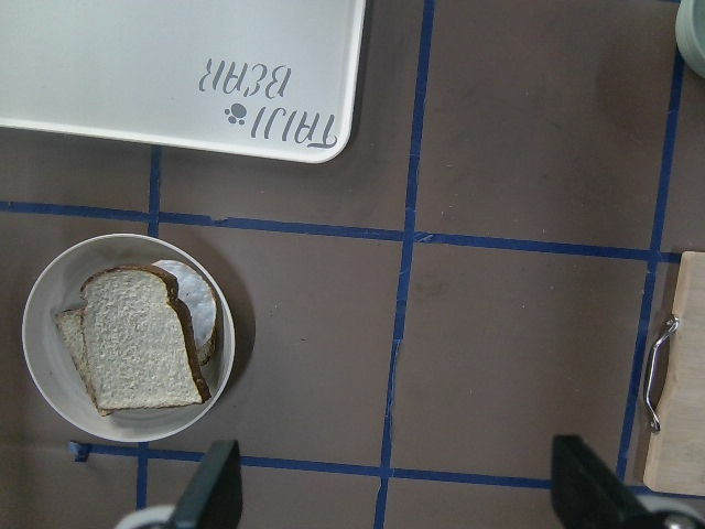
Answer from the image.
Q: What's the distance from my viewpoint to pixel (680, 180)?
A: 47.5 cm.
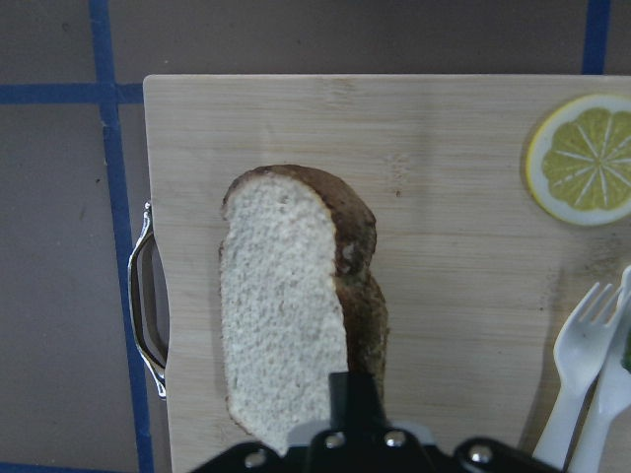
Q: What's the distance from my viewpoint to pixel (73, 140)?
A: 24.1 cm.
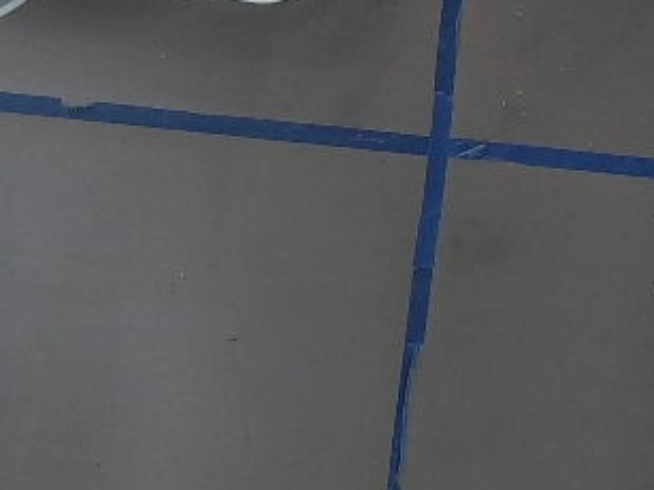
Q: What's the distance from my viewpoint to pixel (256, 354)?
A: 50.4 cm.
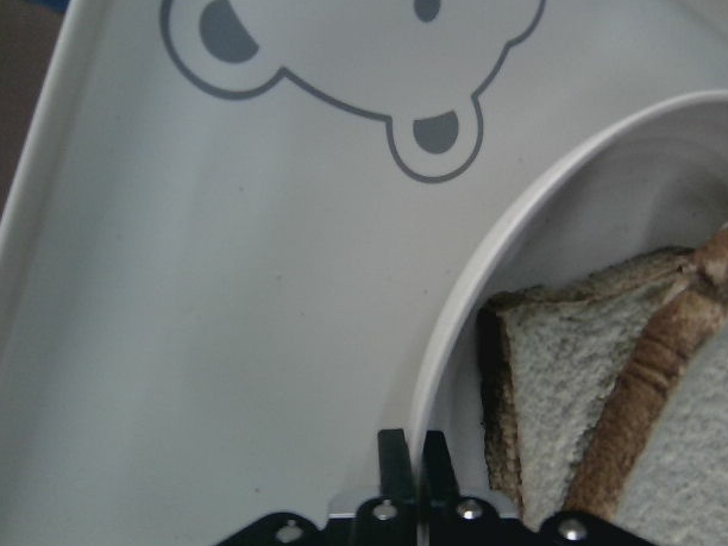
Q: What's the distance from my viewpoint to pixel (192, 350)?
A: 17.6 cm.
